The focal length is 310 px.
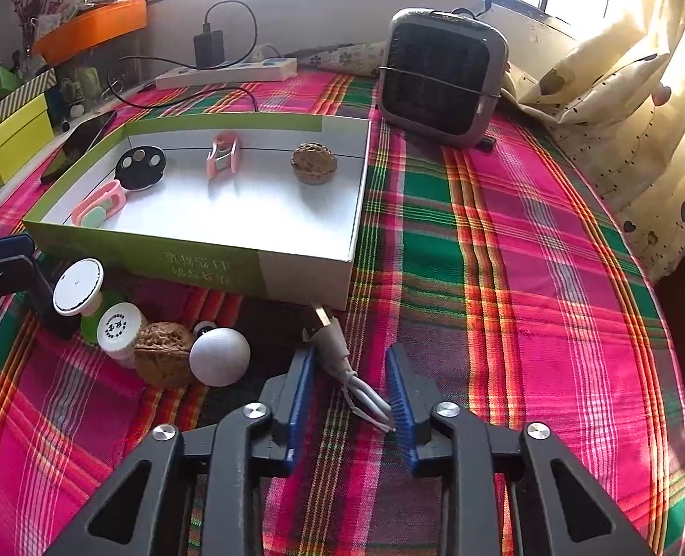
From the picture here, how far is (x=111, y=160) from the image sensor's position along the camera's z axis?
0.21 m

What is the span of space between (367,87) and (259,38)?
10.37 inches

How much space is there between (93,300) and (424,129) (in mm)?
294

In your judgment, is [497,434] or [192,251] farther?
[192,251]

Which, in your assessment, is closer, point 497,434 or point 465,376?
point 497,434

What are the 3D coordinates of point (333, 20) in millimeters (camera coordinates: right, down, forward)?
(-19, -454, 394)

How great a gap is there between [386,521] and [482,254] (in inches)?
6.12

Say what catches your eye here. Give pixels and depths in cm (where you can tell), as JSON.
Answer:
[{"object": "white ball", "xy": [220, 357], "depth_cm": 10.4}, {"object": "plaid cloth", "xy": [522, 266], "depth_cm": 17.3}, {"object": "small white cable", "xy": [343, 365]}]

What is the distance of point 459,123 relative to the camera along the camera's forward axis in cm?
23.8

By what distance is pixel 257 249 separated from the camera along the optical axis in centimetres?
12.0

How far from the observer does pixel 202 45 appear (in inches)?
13.93

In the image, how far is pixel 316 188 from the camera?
0.660ft

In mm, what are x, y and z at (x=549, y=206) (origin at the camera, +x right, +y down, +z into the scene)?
(186, -64, 223)

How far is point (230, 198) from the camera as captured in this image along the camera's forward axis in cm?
19.1

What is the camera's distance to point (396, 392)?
9.1cm

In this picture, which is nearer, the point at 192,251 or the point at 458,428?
the point at 458,428

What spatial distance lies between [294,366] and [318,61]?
52.3cm

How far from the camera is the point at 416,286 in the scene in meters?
0.16
